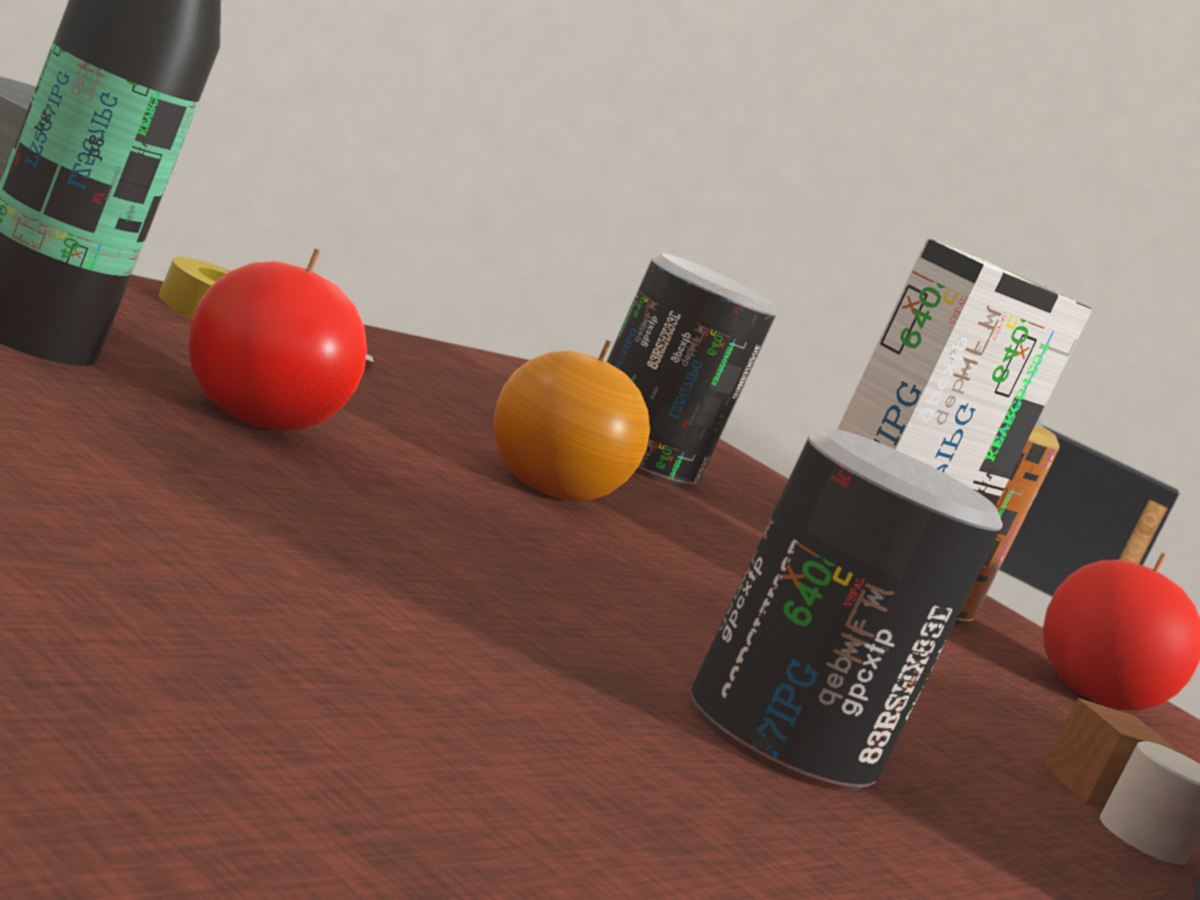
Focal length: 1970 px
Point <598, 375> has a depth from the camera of 897 mm.
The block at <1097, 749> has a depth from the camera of 811 mm.
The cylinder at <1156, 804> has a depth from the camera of 769 mm.
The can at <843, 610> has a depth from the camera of 662 mm.
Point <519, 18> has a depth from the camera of 3508 mm.
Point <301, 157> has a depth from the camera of 3448 mm.
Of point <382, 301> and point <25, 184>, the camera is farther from point <382, 301>.
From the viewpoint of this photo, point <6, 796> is 434 mm away.
